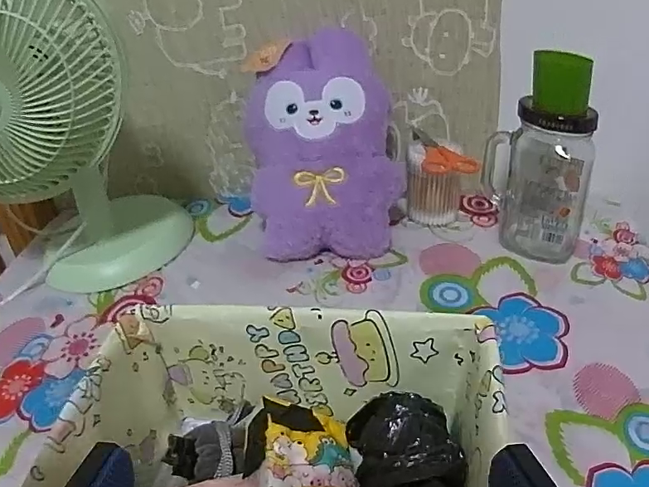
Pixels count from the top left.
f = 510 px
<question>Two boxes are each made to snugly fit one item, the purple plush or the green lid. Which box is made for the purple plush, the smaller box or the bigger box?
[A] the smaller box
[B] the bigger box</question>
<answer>B</answer>
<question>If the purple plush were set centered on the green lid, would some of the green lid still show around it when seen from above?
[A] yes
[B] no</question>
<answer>B</answer>
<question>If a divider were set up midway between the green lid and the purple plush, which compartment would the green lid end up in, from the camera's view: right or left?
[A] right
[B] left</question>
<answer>A</answer>
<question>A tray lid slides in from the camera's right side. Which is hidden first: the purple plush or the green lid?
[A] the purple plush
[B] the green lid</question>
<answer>B</answer>
